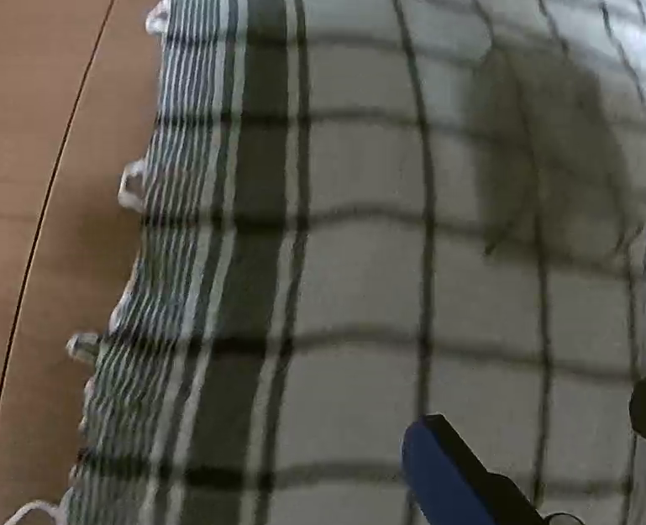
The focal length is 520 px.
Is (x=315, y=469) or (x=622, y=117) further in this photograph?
(x=622, y=117)

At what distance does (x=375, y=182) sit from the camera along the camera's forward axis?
23.1 centimetres

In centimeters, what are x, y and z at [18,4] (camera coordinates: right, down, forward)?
(-18.3, -17.0, 25.7)

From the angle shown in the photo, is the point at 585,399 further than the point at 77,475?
Yes

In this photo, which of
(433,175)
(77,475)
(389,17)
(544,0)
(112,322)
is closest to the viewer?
(77,475)

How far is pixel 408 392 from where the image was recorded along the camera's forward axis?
202mm

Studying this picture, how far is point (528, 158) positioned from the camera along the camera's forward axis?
253 millimetres

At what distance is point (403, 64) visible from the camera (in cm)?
26.3

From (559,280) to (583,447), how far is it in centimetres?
7.8

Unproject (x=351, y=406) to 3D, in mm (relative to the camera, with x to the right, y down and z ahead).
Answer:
(13, 55, 197)

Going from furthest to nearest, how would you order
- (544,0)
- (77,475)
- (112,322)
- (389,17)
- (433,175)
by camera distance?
(544,0), (389,17), (433,175), (112,322), (77,475)

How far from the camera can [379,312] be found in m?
0.211

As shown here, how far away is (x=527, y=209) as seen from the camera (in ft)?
0.792

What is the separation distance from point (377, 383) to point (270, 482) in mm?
57

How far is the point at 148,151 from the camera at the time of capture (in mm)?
227

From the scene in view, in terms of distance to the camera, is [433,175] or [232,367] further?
[433,175]

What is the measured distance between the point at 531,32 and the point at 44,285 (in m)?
0.318

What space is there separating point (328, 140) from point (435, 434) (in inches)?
6.38

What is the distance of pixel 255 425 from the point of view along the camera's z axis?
18.9 centimetres

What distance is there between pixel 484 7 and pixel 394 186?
0.530ft

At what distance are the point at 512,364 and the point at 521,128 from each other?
12.5 centimetres

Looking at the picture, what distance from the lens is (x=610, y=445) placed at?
20.8cm

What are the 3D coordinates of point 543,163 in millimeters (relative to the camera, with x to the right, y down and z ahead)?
(120, -51, 254)
